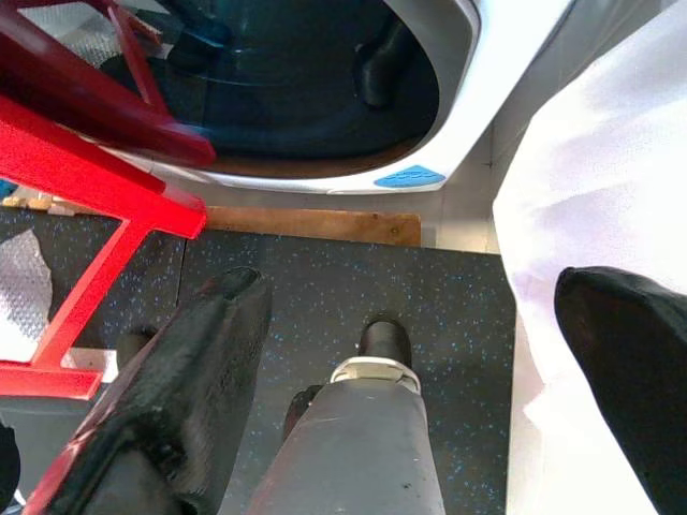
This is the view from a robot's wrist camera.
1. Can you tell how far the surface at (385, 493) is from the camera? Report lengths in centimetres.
Depth: 13.1 centimetres.
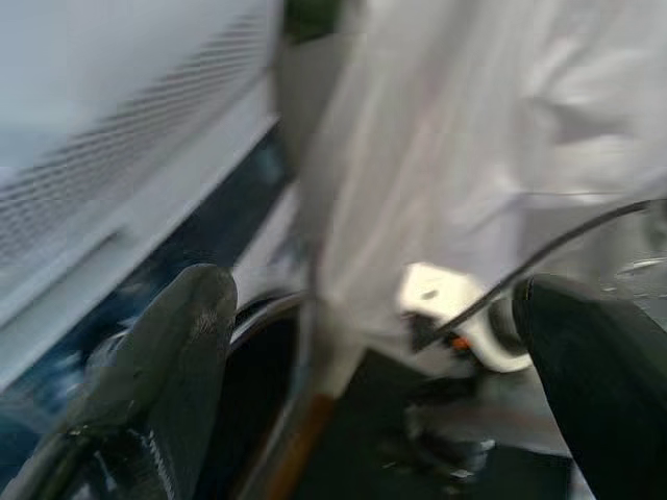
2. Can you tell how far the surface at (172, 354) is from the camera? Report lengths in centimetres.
Depth: 6.4 centimetres.
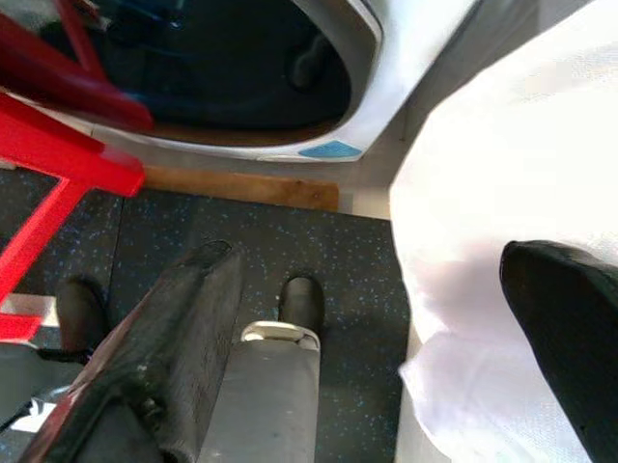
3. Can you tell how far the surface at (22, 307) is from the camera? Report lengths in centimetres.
Depth: 61.5 centimetres.
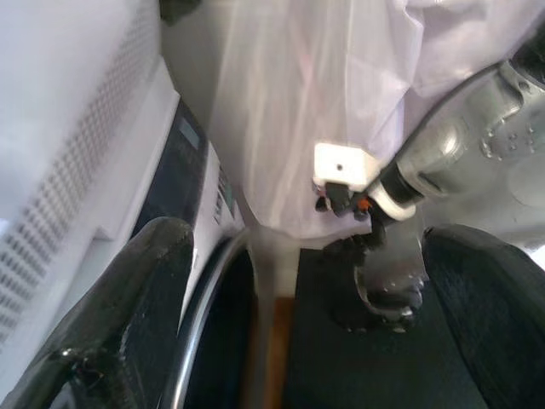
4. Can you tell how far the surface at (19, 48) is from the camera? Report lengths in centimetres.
Depth: 17.6 centimetres.
